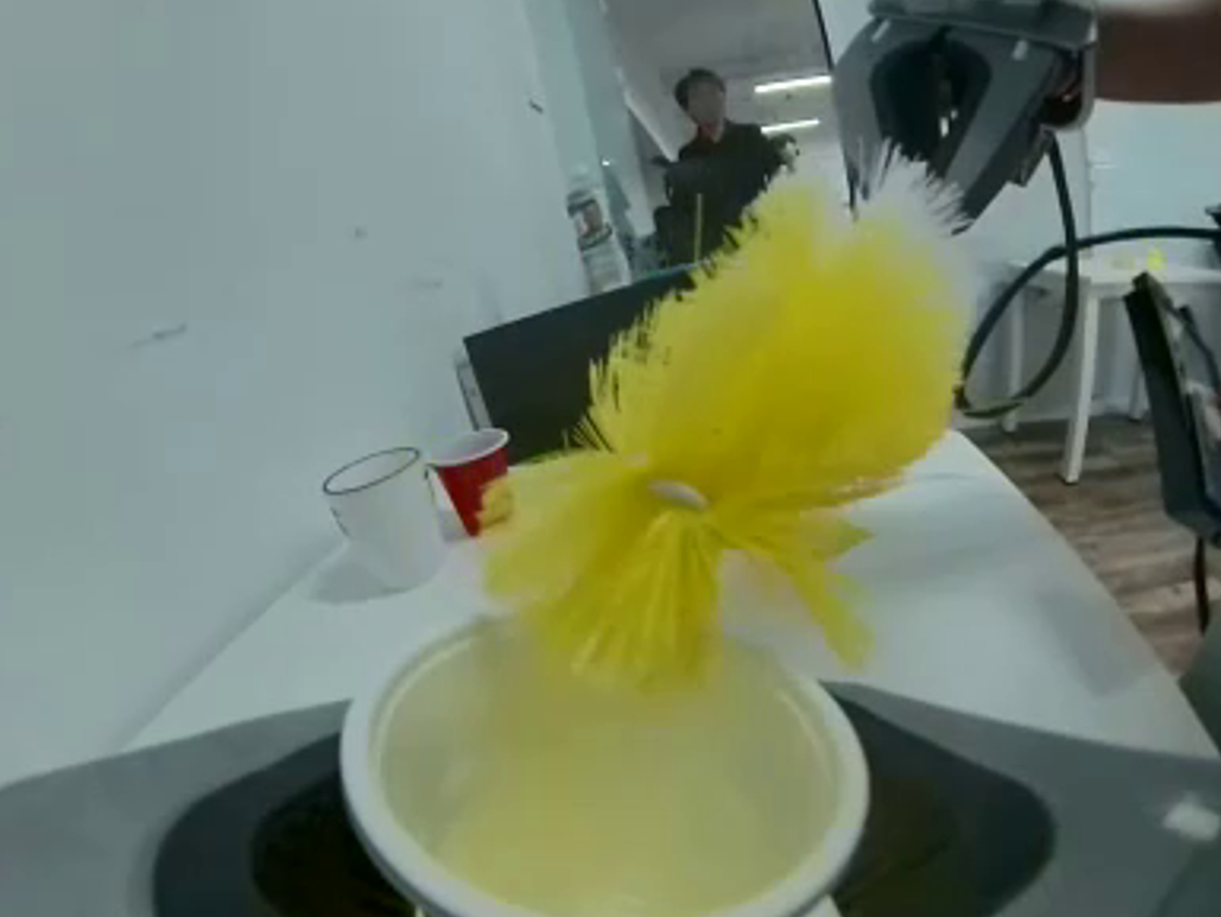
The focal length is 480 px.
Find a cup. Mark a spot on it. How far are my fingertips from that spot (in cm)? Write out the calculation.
Where the fingertips would meet: pixel (657, 684), depth ≈ 11.0 cm
Cup: pixel (378, 499), depth ≈ 31.1 cm
Ahead = object depth - fingertip depth = 31.1 - 11.0 = 20.1 cm
Right of the fingertips ≈ -18.0 cm
Down from the fingertips ≈ -2.9 cm
Distance = sqrt(ahead^2 + right^2 + down^2) = sqrt(20.1^2 + (-18.0)^2 + (-2.9)^2) = 27.1 cm
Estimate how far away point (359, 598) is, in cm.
34.6
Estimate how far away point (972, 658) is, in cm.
19.5
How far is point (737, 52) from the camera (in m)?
1.799
